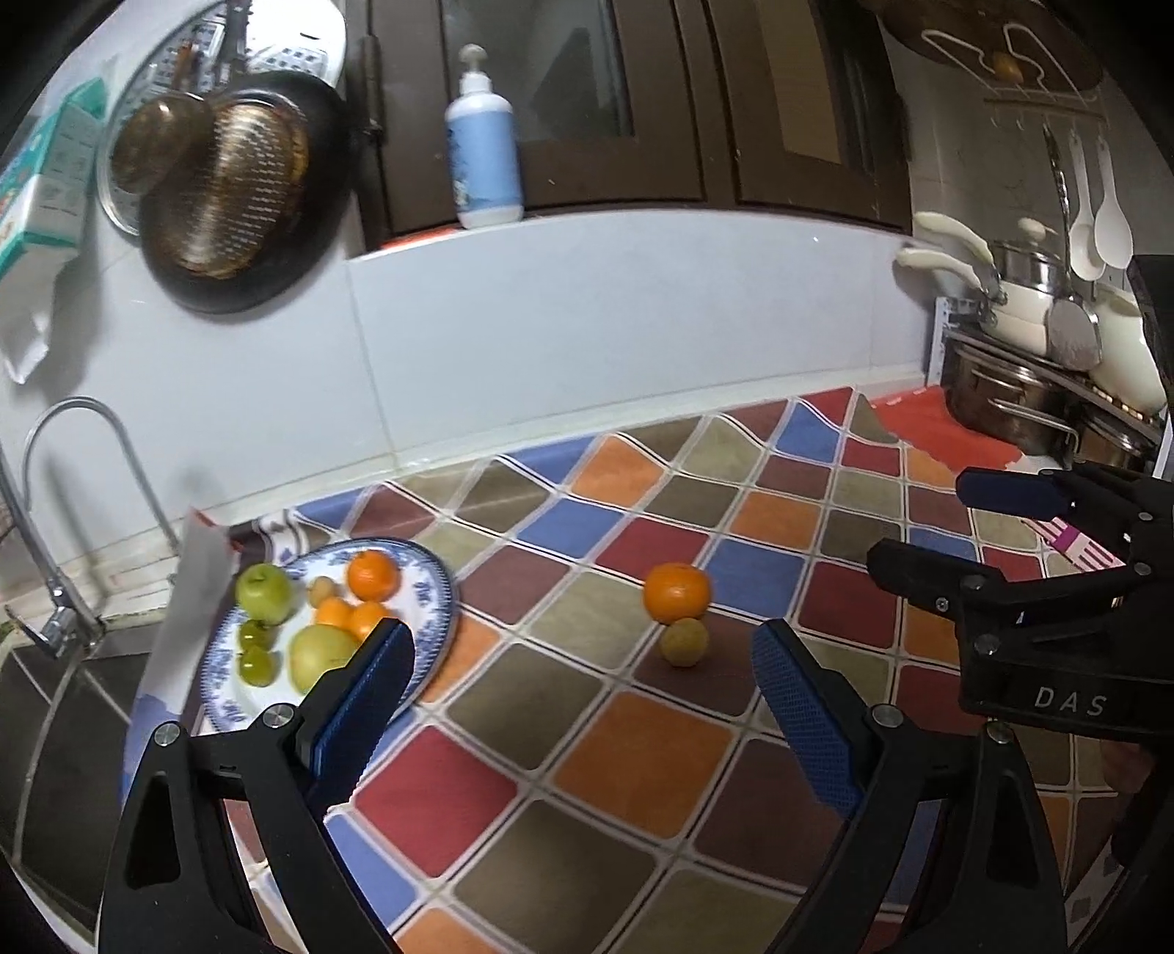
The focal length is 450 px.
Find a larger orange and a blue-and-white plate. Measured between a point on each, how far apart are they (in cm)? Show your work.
Larger orange: pixel (674, 591), depth ~ 25.5 cm
Blue-and-white plate: pixel (425, 601), depth ~ 29.8 cm
Gap across the image ~ 16.4 cm
Depth gap = 29.8 - 25.5 = 4.3 cm
Distance = sqrt(gap across the image**2 + depth gap**2) = sqrt(16.4**2 + 4.3**2) = 17.0 cm
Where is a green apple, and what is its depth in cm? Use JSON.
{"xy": [263, 588], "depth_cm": 27.5}
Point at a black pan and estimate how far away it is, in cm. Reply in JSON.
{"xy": [246, 263], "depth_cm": 24.7}
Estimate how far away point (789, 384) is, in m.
0.470
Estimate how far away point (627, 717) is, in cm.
21.8
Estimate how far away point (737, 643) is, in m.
0.249
